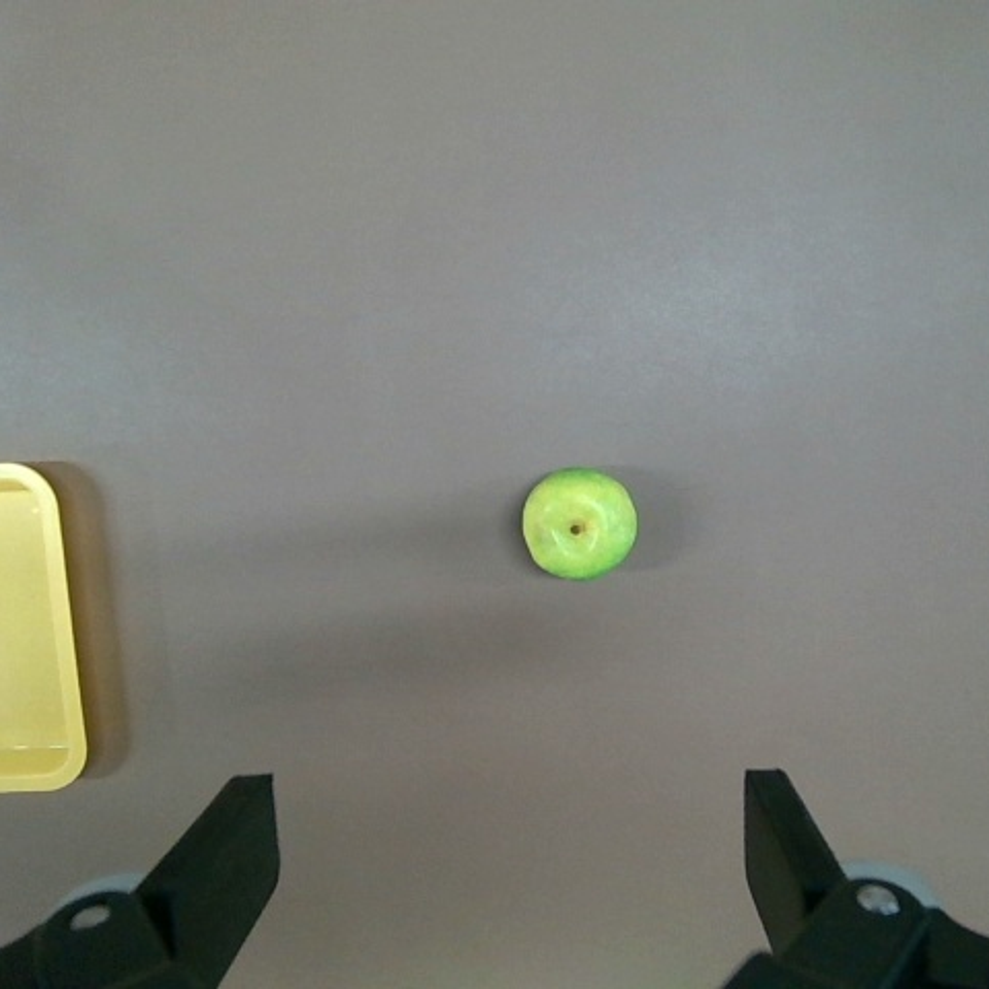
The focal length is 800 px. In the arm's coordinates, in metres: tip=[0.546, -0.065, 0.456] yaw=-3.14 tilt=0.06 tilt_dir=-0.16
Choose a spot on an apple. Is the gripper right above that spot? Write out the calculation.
Apple: at (580, 516)
Going straight down, the gripper lands at: (575, 523)
Error right in the image ≈ 0.004 m
Error up in the image ≈ 0.005 m
Image right, in the arm's axes = (cos(yaw), sin(yaw)) = (cos(-3.14), sin(-3.14)) = (-1.000, -0.002)
Image up, in the arm's axes = (-sin(yaw), cos(yaw)) = (0.002, -1.000)
Move = error right × image right + error up × image up = 0.004 × (-1.000, -0.002) + 0.005 × (0.002, -1.000) = (-0.004, -0.005) m
Target = tip + move = (0.546, -0.065) + (-0.004, -0.005) = (0.542, -0.070) m
Distance to move = √((-0.004)² + (-0.005)²) = 0.006 m
Lined up (within 0.02 m)? 0.006 < 0.02, so yes
